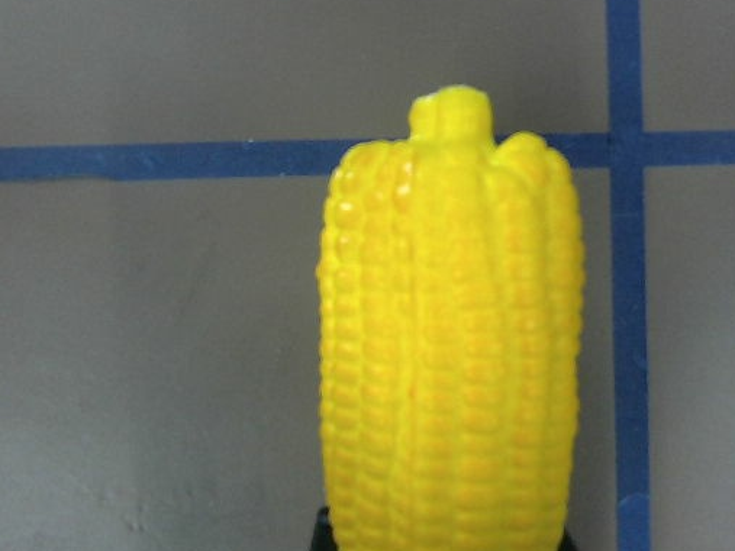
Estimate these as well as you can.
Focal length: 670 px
the spot at (x=683, y=479) depth estimate: 19.5 centimetres
lens-to-spot at (x=129, y=18) distance: 18.8 centimetres
the spot at (x=658, y=83) depth from viewpoint: 19.3 centimetres
the spot at (x=2, y=110) range from camera: 18.7 centimetres
sensor-to-spot at (x=135, y=416) distance: 18.9 centimetres
